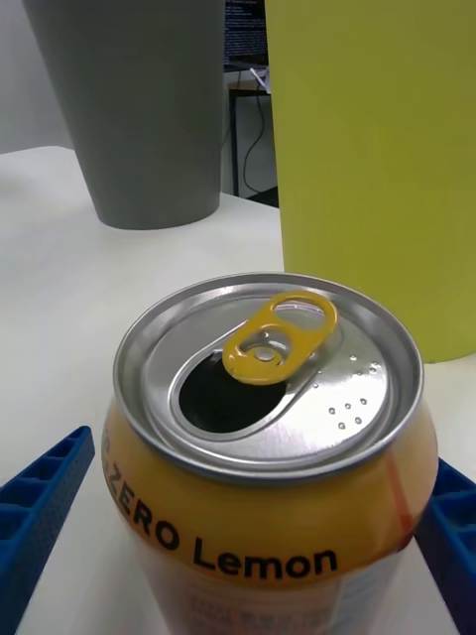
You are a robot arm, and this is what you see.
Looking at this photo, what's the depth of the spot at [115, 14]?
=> 32.2 centimetres.
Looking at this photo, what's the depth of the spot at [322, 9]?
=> 16.4 centimetres.
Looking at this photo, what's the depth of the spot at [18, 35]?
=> 116.0 centimetres.
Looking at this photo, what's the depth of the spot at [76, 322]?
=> 30.9 centimetres.
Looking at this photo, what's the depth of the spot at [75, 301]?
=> 33.7 centimetres.
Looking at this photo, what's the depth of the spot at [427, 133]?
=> 16.8 centimetres.
